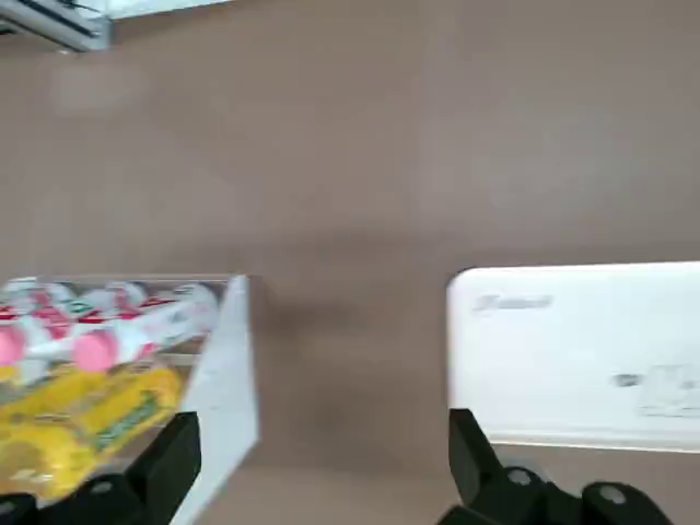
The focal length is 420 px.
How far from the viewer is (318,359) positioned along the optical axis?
0.564m

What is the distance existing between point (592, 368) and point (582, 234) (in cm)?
15.9

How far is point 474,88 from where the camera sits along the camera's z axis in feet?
1.585

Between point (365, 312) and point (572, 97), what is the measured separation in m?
0.342

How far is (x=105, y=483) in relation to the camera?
0.316ft

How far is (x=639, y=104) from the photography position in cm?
45.2

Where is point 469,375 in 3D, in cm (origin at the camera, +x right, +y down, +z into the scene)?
(14.7, 13.8, 52.5)

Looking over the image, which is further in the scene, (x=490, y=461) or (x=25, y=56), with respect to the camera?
(x=25, y=56)

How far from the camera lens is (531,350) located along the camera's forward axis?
1.664ft

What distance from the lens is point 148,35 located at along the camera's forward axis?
0.553 m

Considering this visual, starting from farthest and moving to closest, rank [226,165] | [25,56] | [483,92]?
1. [25,56]
2. [226,165]
3. [483,92]

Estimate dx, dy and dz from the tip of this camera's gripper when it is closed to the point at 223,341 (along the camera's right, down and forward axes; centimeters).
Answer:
(-14.4, 3.8, 35.1)

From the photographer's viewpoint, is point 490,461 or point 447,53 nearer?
point 490,461

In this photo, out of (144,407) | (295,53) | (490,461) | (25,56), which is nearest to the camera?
(490,461)

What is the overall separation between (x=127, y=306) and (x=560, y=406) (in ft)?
1.834

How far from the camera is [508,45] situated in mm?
471

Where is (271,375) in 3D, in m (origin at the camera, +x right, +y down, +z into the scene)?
(-0.109, 0.153, 0.580)

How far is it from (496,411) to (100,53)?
0.703m

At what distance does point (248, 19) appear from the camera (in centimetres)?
52.4

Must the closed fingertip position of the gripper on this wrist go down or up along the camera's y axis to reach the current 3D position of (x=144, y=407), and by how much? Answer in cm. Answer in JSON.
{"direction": "down", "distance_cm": 9.8}

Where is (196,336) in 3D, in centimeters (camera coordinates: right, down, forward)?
(-19.7, 9.1, 53.6)

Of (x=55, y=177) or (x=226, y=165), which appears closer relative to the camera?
(x=226, y=165)

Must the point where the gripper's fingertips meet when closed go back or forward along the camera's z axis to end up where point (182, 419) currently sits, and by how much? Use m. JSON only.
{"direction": "back", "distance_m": 0.026}

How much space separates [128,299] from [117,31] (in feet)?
1.176

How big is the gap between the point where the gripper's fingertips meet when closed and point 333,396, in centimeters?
42.9

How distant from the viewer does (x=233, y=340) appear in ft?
1.743

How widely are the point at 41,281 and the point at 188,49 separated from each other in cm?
39.9
